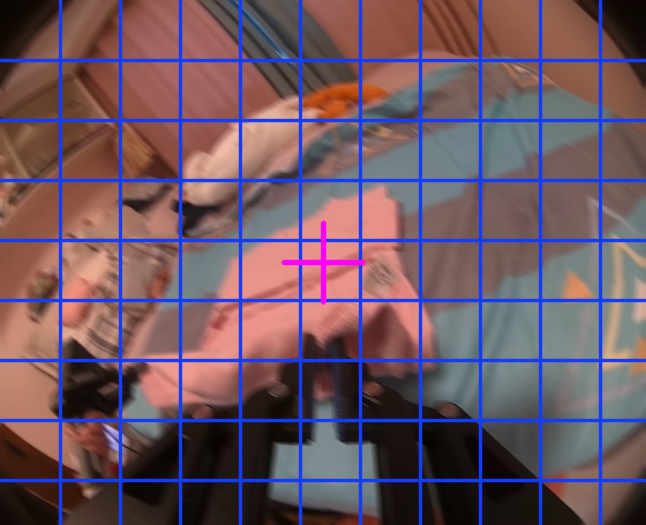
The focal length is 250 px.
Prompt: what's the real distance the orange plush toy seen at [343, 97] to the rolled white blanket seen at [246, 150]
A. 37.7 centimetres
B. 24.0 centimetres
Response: A

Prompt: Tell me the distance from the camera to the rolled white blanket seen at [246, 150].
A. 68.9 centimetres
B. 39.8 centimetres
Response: A

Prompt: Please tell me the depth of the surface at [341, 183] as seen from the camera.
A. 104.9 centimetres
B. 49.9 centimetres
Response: B

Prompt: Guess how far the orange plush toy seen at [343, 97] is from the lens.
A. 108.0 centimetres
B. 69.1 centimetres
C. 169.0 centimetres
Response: B

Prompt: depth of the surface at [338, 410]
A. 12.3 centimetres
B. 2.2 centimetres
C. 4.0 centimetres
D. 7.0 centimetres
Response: D

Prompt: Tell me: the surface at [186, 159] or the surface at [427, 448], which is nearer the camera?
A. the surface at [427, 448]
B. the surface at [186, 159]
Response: A

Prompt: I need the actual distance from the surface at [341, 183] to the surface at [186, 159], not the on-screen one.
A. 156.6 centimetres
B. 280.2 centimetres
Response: A

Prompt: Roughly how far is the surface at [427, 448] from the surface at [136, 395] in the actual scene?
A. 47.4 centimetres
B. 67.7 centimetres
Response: B

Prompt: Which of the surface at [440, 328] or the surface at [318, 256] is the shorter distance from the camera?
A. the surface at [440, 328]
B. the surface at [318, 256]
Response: A

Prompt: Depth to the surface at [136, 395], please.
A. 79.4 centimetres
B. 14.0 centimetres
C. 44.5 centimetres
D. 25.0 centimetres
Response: C

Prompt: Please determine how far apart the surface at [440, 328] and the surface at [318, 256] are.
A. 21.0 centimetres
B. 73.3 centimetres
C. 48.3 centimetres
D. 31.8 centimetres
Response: A

